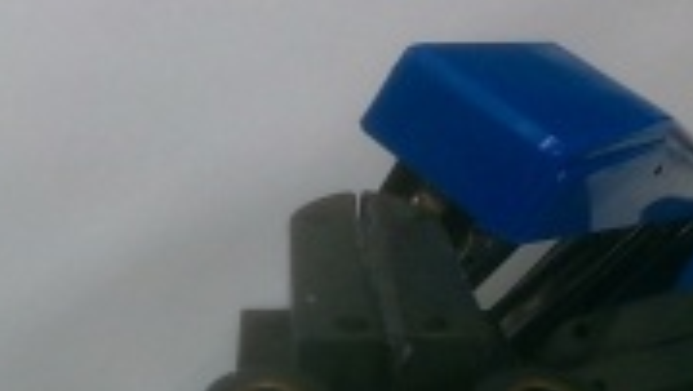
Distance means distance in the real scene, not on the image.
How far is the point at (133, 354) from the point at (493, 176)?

9.0 cm

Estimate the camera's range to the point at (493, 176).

11.2 cm

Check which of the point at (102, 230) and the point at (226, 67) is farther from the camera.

The point at (226, 67)

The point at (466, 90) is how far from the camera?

11.3 cm

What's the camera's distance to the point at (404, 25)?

25.5 cm

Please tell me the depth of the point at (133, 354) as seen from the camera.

16.7 cm

